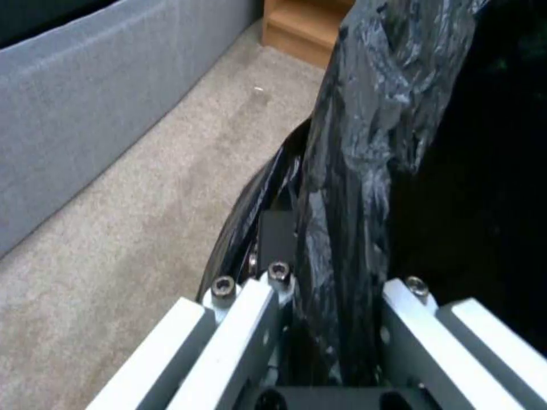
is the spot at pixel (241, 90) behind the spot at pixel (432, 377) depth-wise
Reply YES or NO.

YES

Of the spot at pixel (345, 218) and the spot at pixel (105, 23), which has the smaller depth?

the spot at pixel (345, 218)

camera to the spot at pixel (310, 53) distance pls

0.830 m

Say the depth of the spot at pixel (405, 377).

0.077 m

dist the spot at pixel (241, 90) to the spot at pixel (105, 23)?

0.338 m

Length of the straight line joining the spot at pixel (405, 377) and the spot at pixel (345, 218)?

0.038 m

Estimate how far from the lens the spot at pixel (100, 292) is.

0.381 m

